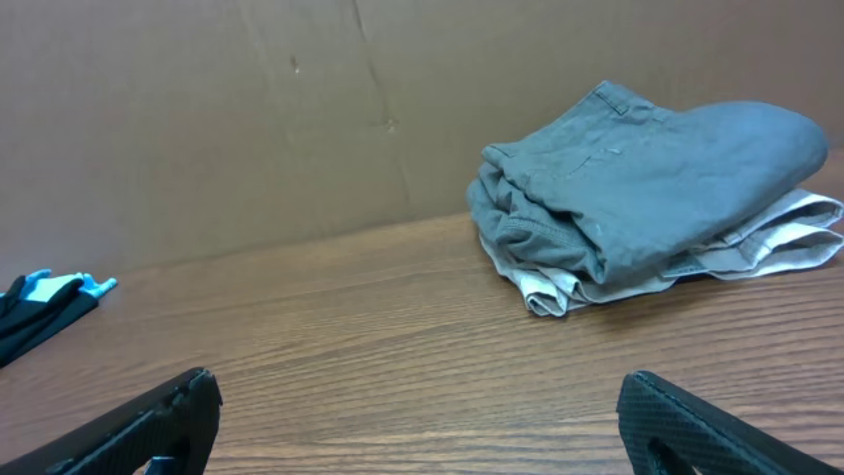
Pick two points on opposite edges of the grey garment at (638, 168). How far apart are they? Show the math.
Actual size ≈ 28.4 cm
Opposite edges: (495, 243), (764, 104)
Size in the image = √((764 − 495)² + (243 − 104)²) = 303 px
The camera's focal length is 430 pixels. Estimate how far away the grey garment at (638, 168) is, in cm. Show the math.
Distance = focal length × actual size ÷ size in the image = 430 × 28.4 ÷ 303 = 40.3 cm
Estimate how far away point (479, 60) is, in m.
0.556
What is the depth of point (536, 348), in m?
0.354
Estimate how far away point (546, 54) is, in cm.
54.9
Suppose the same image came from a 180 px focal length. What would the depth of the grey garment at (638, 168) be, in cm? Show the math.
Distance = focal length × actual size ÷ size in the image = 180 × 28.4 ÷ 303 = 16.9 cm
